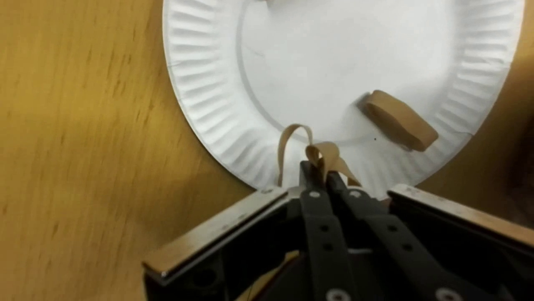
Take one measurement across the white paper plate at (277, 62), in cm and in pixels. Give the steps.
Physical size ≈ 21.6 cm
Opposite edges: (177, 98), (495, 98)
Size in the image = 495 - 177 = 318 px
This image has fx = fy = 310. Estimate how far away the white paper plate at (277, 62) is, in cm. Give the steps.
Distance = focal length × physical size / size in the image = 310 × 21.6 / 318 = 21.1 cm
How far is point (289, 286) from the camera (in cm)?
8.1
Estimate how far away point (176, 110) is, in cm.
20.5
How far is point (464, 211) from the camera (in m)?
0.11
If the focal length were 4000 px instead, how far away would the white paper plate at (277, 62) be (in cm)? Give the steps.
Distance = focal length × physical size / size in the image = 4000 × 21.6 / 318 = 271.7 cm
